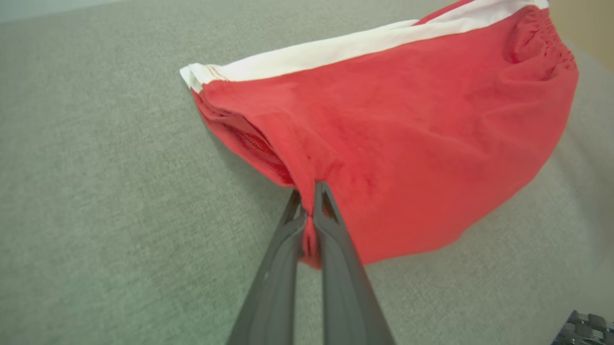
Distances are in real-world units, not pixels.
Q1. Next, the distance between the point at (526,43) and the point at (280,23). No need to be exact.
A1. 24 centimeters.

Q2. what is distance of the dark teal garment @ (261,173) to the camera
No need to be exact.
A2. Not in the image.

Q3. At which pixel can you see the garment, and how far away, in cm?
A3. (407,129), 16 centimeters

Q4. The point at (90,88): less than 40 centimeters from camera?
A4. Yes.

